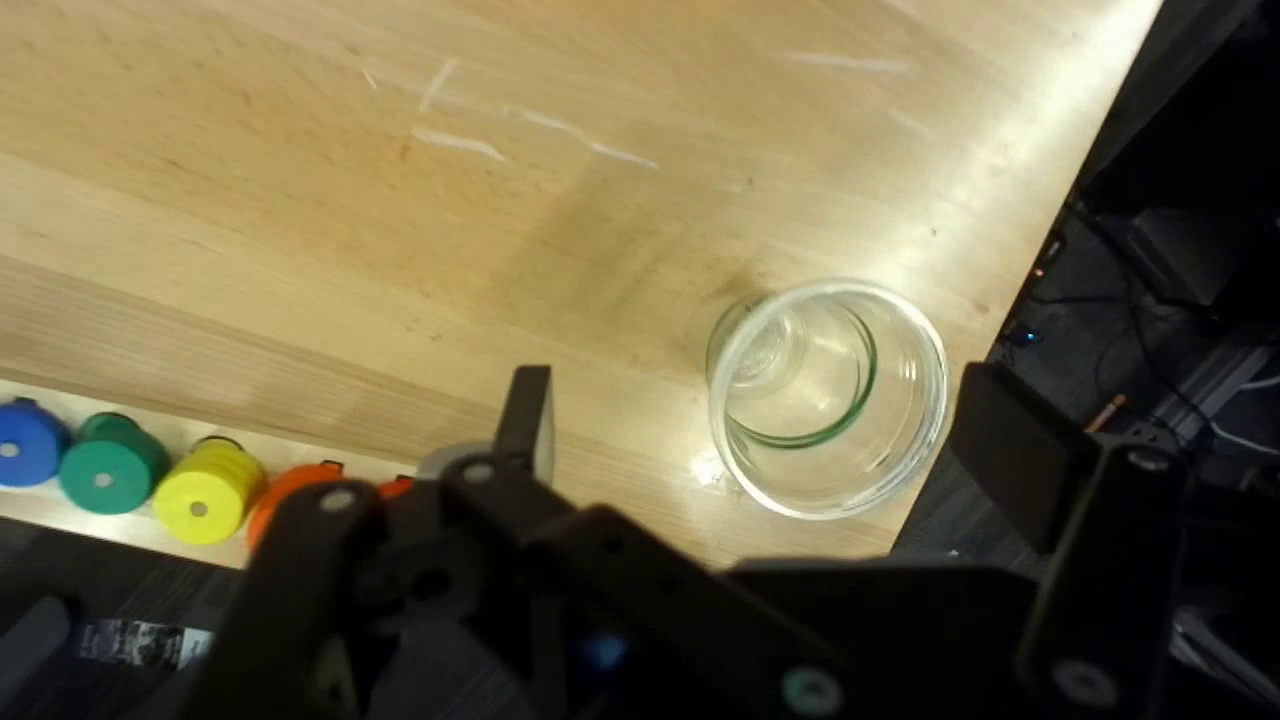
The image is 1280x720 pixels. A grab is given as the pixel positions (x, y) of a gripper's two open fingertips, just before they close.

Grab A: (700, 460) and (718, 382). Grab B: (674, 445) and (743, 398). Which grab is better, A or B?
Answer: B

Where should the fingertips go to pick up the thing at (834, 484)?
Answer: [[878, 406], [948, 412]]

